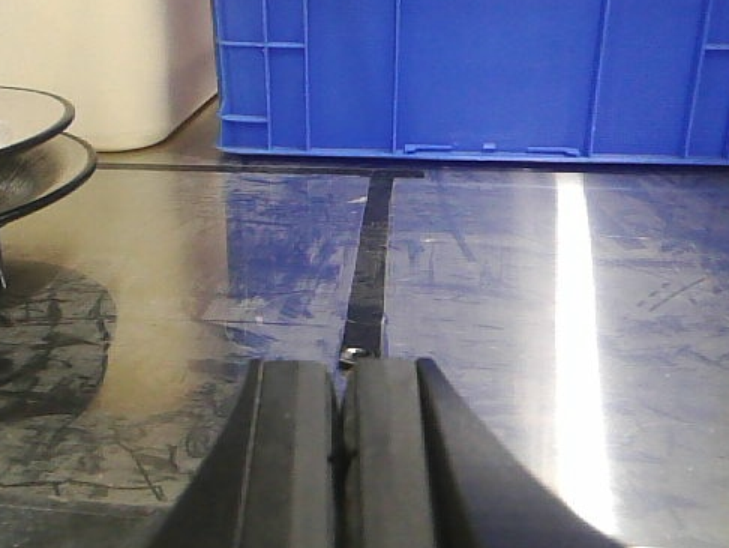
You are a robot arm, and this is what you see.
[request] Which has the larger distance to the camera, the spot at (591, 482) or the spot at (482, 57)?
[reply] the spot at (482, 57)
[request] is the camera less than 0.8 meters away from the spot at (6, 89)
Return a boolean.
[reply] true
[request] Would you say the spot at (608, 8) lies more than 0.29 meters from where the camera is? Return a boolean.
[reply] true
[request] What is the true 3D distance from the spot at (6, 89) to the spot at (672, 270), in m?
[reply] 0.392 meters
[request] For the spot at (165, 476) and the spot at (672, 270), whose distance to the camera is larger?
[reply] the spot at (672, 270)
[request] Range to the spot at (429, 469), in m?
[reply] 0.088 meters
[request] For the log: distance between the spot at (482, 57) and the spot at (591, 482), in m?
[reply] 0.342 meters
